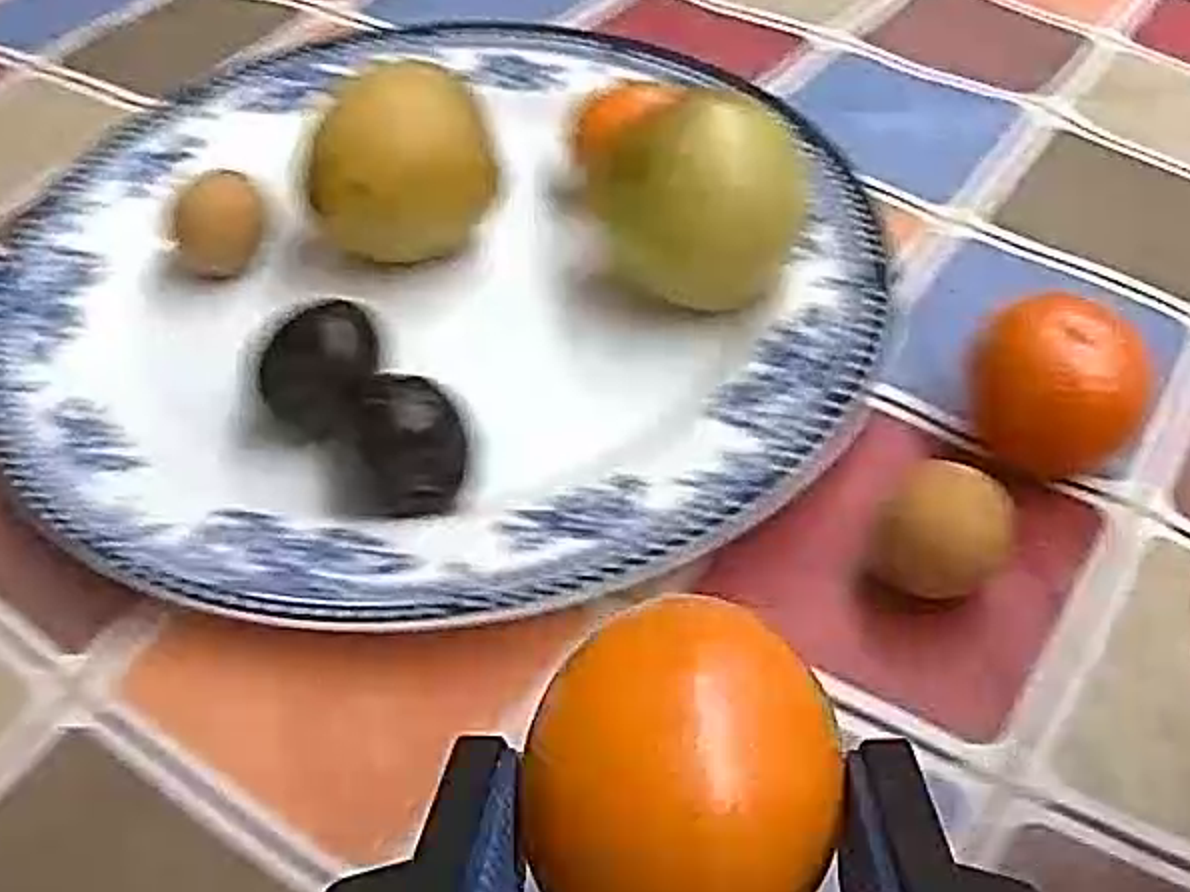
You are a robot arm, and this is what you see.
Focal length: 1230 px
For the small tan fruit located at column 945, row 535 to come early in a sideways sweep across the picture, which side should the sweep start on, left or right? Right
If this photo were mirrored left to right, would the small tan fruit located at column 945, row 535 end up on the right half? No
